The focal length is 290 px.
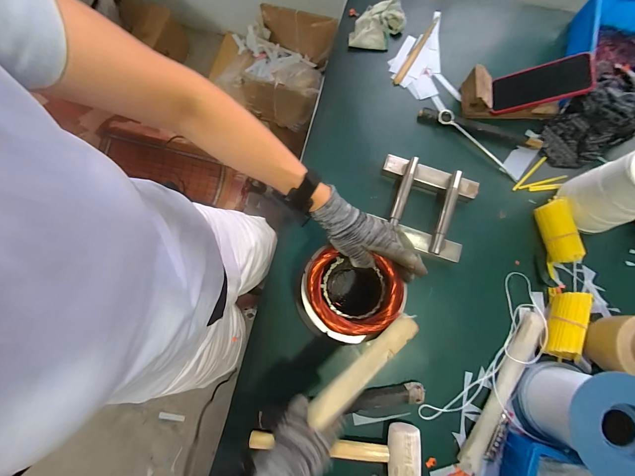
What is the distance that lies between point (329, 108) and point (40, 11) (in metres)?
0.526

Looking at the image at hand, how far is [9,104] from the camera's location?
166 millimetres

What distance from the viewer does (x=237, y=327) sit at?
2.042ft

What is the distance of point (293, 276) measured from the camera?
59.5cm

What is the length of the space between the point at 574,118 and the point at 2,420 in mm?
898

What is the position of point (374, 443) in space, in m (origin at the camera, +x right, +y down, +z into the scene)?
(0.099, 0.358, 0.504)

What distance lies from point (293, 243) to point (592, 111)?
65.2 centimetres

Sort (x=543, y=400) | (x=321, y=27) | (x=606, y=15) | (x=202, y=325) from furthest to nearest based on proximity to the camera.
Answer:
(x=321, y=27)
(x=606, y=15)
(x=543, y=400)
(x=202, y=325)

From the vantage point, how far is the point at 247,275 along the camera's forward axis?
1.999 ft

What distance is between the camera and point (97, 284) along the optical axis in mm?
210

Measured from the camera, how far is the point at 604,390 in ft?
1.399

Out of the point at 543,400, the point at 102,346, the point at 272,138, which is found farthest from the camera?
the point at 543,400

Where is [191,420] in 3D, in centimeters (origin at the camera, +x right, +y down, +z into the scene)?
(-51.5, 74.4, 117.8)

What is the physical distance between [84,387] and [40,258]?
9.8cm

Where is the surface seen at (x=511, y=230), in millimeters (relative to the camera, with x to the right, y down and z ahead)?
(398, -15, 593)

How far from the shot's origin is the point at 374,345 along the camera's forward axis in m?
0.389

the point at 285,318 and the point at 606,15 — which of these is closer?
the point at 285,318

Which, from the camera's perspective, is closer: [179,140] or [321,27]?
[179,140]

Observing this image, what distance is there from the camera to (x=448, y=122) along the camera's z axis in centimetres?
62.8

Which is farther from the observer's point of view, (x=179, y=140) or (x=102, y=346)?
(x=179, y=140)

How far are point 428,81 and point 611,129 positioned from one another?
1.214 feet

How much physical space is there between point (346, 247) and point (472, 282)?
0.339 m

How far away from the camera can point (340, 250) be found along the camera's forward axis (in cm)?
39.5
